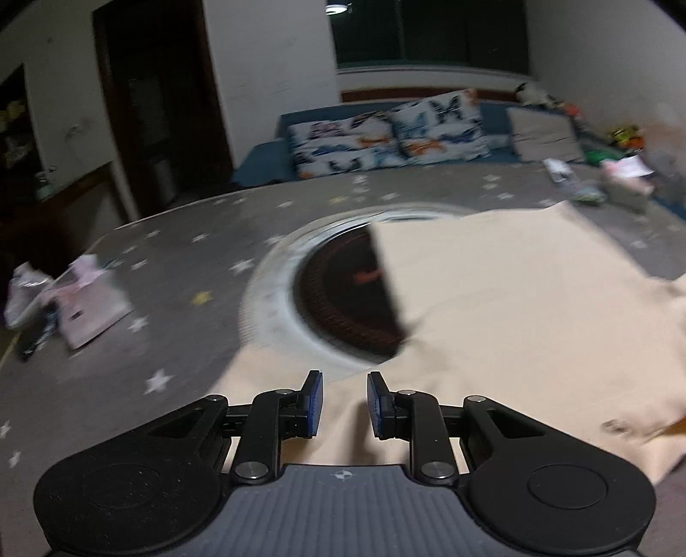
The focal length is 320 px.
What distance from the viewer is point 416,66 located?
2.07m

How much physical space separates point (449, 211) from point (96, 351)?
0.46 meters

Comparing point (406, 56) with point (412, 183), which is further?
point (406, 56)

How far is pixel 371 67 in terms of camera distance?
6.737ft

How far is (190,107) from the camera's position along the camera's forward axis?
280.5cm

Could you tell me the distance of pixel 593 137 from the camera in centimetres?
168.6

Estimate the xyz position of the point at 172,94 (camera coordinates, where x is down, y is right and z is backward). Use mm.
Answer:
(-2387, -1989, -2689)

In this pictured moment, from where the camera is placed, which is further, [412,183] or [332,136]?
[332,136]

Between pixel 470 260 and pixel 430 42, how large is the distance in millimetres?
3019

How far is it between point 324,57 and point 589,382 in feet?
7.30

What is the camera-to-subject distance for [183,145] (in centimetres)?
304.1

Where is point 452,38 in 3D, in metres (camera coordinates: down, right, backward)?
(-2.449, 1.001, -2.080)

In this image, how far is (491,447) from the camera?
64 mm

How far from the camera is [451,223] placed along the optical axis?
35.7 centimetres

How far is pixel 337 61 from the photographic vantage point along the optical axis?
7.121 ft

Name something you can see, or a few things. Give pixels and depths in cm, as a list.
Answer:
- pink tissue box (86,309): 25.5 cm
- grey star-patterned table (172,266): 37.0 cm
- blue sofa (266,159): 139.3 cm
- cream garment (515,300): 24.0 cm

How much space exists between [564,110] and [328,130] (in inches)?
78.32

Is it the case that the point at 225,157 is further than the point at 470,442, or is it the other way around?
the point at 225,157
